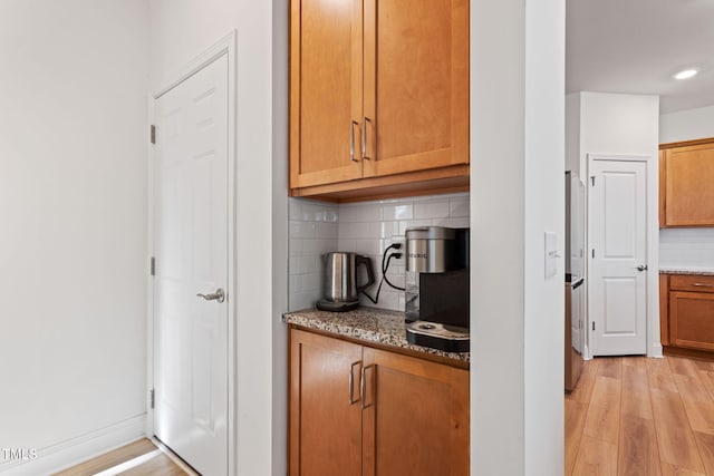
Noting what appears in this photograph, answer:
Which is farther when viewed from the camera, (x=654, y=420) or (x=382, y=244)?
(x=654, y=420)

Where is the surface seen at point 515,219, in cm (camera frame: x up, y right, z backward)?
(5, 39, -88)

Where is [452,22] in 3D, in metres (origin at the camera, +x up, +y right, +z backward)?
(0.63, 0.28, -1.06)

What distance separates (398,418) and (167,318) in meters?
1.60

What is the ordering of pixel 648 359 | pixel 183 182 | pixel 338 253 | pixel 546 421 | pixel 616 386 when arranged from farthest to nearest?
pixel 648 359 → pixel 616 386 → pixel 183 182 → pixel 338 253 → pixel 546 421

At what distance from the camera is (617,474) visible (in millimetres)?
1953

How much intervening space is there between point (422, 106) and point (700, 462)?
258 centimetres

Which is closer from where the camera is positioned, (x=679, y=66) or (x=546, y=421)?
(x=546, y=421)

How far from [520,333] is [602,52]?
3323mm

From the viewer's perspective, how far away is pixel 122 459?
6.64ft

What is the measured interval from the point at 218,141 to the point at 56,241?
1.08m

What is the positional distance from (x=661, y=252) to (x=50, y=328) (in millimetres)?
5921

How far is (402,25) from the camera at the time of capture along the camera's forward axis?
46.8 inches

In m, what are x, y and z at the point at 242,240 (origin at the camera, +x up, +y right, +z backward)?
(-0.01, -0.51, -1.61)

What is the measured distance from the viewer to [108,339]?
2141 mm

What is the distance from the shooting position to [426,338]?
3.40 ft

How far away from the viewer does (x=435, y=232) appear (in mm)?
1128

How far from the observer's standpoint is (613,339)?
3922mm

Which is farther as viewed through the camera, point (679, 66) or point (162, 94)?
point (679, 66)

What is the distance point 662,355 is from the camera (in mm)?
3988

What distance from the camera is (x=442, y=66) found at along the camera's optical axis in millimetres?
1096

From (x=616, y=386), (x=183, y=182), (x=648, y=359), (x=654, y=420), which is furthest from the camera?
(x=648, y=359)

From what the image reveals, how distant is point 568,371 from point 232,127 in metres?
3.03
